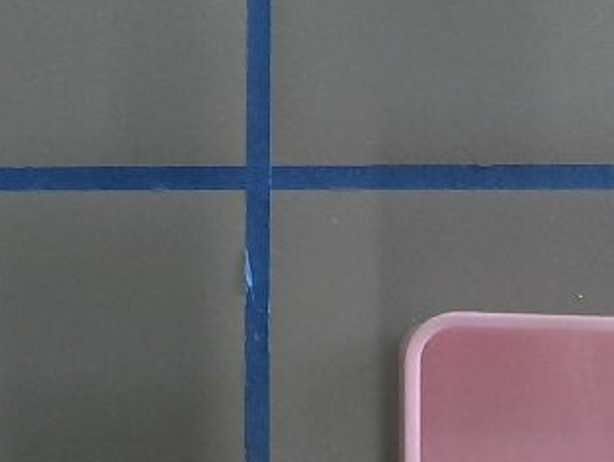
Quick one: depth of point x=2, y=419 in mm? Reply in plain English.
367 mm or so.
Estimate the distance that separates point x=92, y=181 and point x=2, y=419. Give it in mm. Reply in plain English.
Approximately 105 mm.
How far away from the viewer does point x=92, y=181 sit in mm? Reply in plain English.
Depth: 370 mm.
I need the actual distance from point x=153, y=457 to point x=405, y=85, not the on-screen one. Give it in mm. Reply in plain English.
Straight line: 182 mm.
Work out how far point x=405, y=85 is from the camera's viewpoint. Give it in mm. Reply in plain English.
It's about 372 mm away.
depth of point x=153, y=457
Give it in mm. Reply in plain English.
Somewhere near 367 mm.
